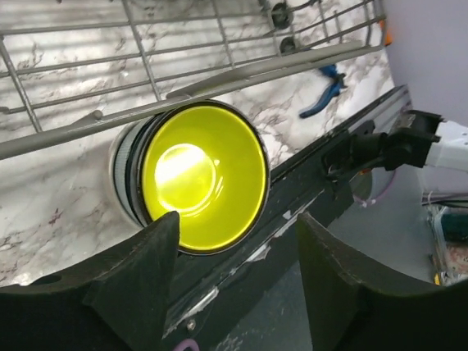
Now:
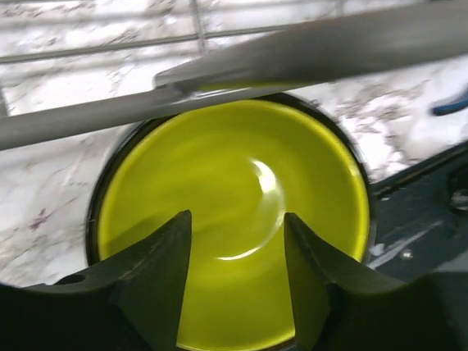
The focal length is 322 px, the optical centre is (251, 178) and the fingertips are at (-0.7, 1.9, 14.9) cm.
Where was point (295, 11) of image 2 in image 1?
[201, 61]
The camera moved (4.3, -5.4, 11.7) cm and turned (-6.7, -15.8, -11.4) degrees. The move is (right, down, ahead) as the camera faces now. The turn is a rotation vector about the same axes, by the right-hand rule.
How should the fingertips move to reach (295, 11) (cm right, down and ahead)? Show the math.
Match in image 1: (201, 61)
Lens distortion: small
Without the rotation = (201, 61) rotated by (6.7, 15.8, 11.4) degrees = (319, 16)
Parallax in x = 319 - 295 = 24 px
Pixels from centre = 319 - 251 = 68 px
Depth = (focal length × move right - pixels from centre × move ahead) / parallax = (322 × 4.3 - 68 × 11.7) / 24 = (1384.6 - 795.6) / 24 = 589 / 24 = 24.5 cm
Right of the camera ≈ 3.3 cm
Down from the camera ≈ -12.9 cm
Offset = (right, down, depth) - fingertips = (3.3, -12.9, 24.5) - (-0.7, 1.9, 14.9) = (4.0, -14.8, 9.6) cm
Between the fingers? no
